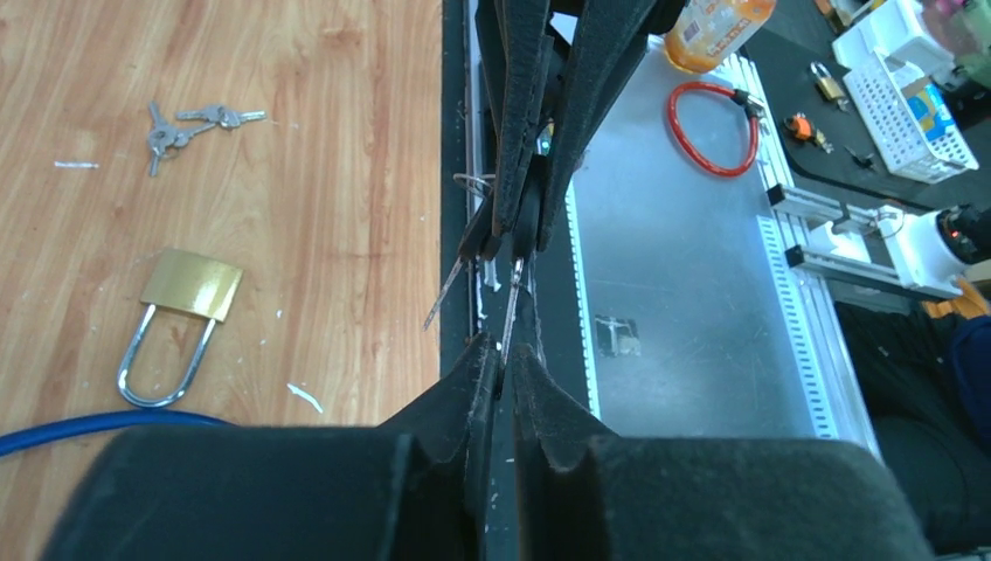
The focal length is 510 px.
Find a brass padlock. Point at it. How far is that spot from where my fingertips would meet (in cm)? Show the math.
Where the fingertips would meet: at (502, 348), depth ≈ 14.9 cm
Brass padlock: at (191, 286), depth ≈ 37.3 cm
Forward = object depth − fingertip depth = 37.3 − 14.9 = 22.4 cm
Right of the fingertips ≈ -23.2 cm
Down from the fingertips ≈ -1.8 cm
Distance = √(forward² + right² + down²) = √(22.4² + (-23.2)² + (-1.8)²) = 32.3 cm
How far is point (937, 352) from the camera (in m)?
0.879
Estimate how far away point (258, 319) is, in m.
0.400
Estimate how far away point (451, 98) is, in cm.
58.7
